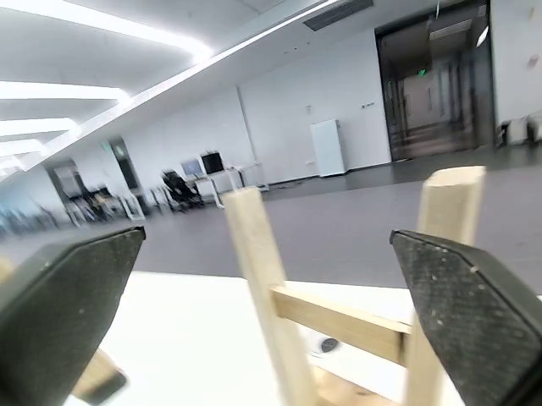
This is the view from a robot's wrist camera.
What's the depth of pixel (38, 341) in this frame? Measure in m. 0.051 m
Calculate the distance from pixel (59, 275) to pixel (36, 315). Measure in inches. 0.4 in
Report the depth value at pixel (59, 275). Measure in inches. 2.3 in
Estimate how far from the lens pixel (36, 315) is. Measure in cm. 5.1 cm
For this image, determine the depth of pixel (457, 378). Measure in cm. 6.4 cm
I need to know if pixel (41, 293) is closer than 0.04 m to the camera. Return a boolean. false
